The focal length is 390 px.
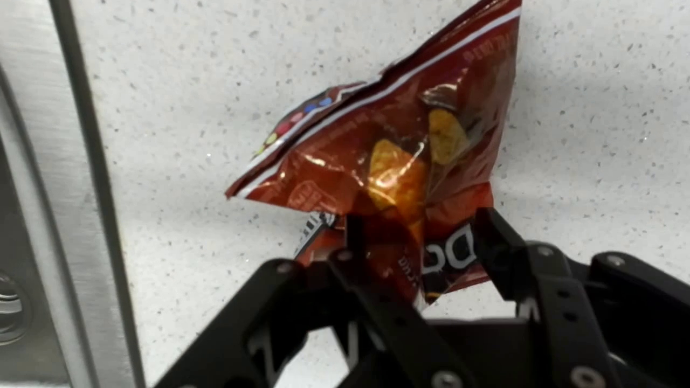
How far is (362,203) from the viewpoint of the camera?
133mm

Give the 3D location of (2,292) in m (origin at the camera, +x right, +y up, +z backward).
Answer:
(-0.364, -0.109, -0.415)

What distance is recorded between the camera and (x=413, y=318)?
8.7 cm

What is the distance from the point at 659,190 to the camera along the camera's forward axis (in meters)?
0.217

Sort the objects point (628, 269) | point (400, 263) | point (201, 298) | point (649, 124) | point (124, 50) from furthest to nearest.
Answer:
point (201, 298) > point (649, 124) > point (124, 50) > point (400, 263) > point (628, 269)

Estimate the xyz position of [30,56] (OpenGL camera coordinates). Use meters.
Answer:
(-0.138, 0.058, -0.171)

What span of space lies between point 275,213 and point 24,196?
0.427ft

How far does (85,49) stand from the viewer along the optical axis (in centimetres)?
17.4

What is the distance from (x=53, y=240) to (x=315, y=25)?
0.604 feet

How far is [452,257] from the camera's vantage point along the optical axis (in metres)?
0.164

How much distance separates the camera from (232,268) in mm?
230

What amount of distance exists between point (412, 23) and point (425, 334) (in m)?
0.140

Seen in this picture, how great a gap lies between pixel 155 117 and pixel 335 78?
8.8 centimetres

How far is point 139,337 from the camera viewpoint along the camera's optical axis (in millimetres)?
250

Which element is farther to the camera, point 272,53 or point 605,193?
point 605,193

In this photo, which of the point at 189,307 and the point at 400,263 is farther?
the point at 189,307

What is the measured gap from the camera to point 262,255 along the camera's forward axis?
0.226 metres

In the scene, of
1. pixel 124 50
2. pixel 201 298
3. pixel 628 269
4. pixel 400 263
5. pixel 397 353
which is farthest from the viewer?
pixel 201 298

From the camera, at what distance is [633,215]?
0.735 ft

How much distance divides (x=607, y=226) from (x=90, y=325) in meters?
0.312

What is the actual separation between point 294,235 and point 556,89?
0.154 m

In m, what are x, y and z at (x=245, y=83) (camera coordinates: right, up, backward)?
(-0.048, 0.049, -0.183)
